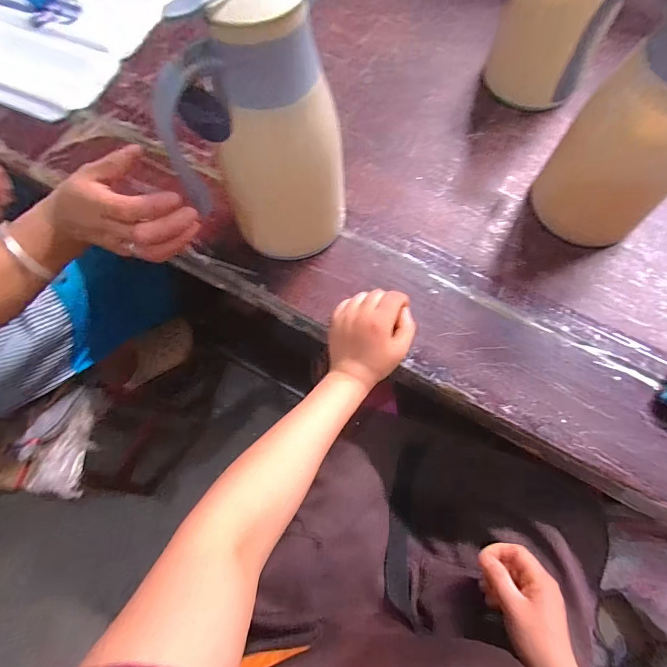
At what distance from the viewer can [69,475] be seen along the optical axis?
672mm

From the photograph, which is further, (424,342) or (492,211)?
(492,211)

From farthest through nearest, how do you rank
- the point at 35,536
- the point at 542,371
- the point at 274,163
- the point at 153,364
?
the point at 35,536
the point at 153,364
the point at 542,371
the point at 274,163

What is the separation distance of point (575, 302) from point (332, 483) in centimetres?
37.6

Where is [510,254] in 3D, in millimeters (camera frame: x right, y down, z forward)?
(230, -99, 500)

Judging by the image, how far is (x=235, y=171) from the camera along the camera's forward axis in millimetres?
389

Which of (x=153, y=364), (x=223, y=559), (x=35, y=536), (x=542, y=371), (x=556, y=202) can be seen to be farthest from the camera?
(x=35, y=536)

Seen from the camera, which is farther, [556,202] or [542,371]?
[556,202]

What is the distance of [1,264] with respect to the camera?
0.380m

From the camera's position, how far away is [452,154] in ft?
1.863

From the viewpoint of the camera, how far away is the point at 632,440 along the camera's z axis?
411 millimetres

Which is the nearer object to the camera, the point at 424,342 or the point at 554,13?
the point at 424,342

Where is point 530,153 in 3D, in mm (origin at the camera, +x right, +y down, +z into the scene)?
(282, -252, 560)

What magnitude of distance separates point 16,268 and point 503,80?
67.0 cm

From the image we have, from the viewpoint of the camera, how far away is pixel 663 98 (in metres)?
0.375

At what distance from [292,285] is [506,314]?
0.268 m

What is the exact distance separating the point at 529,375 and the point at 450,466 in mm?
181

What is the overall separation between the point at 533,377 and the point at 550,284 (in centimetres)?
12.6

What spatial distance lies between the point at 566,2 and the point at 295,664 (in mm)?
742

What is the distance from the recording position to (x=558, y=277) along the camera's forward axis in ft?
1.588

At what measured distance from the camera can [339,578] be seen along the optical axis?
42.9 cm

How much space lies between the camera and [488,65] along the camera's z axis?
0.615 m

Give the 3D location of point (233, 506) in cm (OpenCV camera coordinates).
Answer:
(-7.8, 13.6, 29.0)
